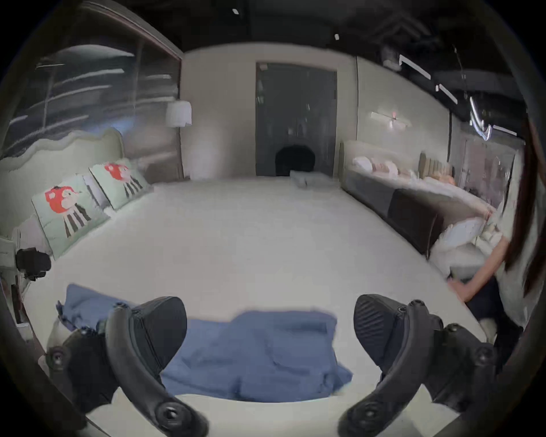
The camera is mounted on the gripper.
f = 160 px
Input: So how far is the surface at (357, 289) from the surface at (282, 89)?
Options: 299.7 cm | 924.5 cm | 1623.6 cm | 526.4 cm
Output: 299.7 cm
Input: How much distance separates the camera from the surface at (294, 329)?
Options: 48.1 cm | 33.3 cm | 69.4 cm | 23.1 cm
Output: 23.1 cm
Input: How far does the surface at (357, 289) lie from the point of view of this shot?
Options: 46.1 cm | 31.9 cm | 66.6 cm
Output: 31.9 cm
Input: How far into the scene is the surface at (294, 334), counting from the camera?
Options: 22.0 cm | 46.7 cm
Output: 22.0 cm
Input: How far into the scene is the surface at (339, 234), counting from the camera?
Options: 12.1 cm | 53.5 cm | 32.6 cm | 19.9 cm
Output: 53.5 cm
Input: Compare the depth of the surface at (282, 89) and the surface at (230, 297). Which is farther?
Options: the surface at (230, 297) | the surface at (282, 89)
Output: the surface at (282, 89)
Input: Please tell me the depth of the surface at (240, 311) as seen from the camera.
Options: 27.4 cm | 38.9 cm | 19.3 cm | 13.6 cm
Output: 27.4 cm
